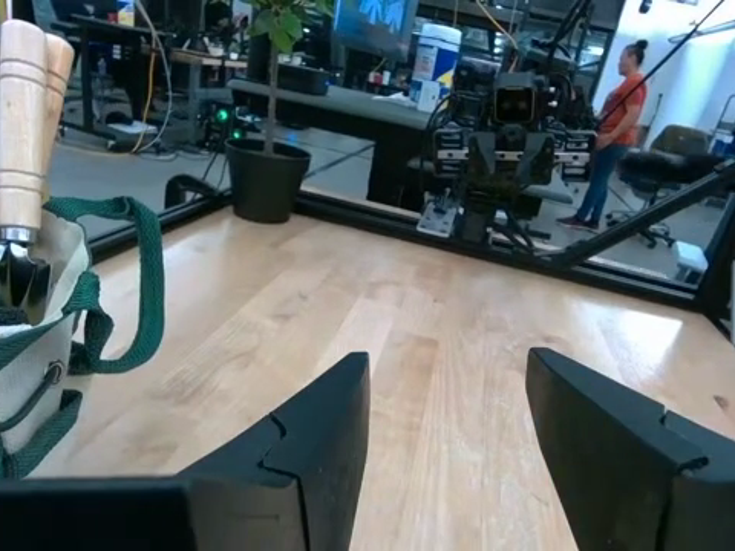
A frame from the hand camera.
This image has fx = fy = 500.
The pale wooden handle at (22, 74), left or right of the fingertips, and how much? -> left: 17.5 cm
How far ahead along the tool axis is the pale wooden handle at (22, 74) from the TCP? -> 13.4 cm
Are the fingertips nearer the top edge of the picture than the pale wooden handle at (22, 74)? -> no
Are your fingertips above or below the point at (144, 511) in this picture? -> above
